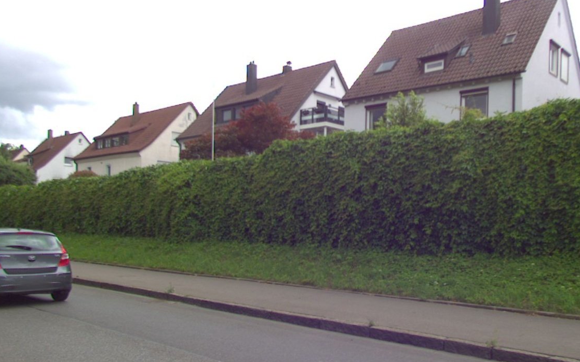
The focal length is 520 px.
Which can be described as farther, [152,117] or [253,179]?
[152,117]

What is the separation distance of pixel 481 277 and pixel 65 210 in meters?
23.3

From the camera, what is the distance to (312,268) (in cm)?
1307

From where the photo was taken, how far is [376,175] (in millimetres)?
13034

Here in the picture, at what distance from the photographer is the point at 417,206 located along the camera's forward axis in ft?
39.5

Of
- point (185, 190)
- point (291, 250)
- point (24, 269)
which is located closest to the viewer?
point (24, 269)

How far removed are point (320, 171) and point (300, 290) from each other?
13.7 ft

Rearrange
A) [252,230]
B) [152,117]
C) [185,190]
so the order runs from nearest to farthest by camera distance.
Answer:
1. [252,230]
2. [185,190]
3. [152,117]

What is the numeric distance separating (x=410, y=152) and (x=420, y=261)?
2.63m

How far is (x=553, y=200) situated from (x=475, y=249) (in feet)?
6.39

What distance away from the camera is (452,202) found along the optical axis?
37.0ft

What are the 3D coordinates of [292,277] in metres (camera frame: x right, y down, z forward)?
(0.07, 2.30, 12.57)

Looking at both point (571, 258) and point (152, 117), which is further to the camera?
point (152, 117)

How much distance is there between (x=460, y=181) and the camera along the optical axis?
11.0 metres

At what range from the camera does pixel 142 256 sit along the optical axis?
18340 millimetres

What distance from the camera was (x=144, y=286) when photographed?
40.7ft

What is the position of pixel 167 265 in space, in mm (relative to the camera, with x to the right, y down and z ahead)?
(-3786, 2586, 16475)

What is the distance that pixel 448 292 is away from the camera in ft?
31.4

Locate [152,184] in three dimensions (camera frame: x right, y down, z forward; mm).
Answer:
(-5492, 168, 21435)

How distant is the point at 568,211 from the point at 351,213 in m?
5.47

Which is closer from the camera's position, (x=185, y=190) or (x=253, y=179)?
(x=253, y=179)

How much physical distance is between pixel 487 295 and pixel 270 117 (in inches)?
664

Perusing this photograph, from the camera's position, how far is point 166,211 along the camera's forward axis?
19752 millimetres
